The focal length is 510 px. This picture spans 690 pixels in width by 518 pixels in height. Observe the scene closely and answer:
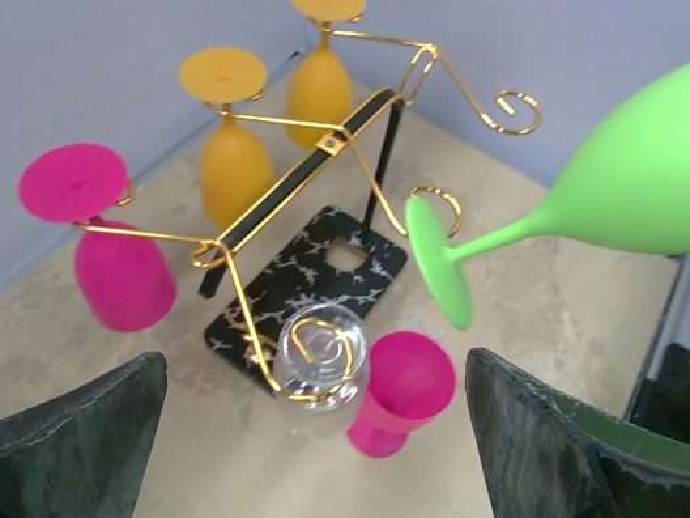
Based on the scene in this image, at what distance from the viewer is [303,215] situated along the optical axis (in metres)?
0.727

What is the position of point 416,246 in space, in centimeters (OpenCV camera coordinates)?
(3.4, -0.6, 24.2)

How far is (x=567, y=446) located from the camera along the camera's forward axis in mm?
83

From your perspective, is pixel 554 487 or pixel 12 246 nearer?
pixel 554 487

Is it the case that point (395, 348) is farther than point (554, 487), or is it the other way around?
point (395, 348)

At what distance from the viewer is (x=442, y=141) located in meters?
0.851

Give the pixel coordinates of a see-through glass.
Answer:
(320, 369)

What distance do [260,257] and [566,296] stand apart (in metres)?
0.429

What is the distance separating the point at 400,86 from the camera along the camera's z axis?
51.0 centimetres

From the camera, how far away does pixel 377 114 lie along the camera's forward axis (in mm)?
447

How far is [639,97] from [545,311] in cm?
52.4

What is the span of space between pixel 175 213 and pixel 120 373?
62.0 cm

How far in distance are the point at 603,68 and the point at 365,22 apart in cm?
38.4

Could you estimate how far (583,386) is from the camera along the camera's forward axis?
0.640 m

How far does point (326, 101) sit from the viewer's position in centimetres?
57.8

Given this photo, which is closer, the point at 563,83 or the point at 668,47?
the point at 668,47

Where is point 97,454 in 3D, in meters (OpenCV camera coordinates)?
(-0.052, 0.041, 0.103)

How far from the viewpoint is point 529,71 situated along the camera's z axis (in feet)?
2.467
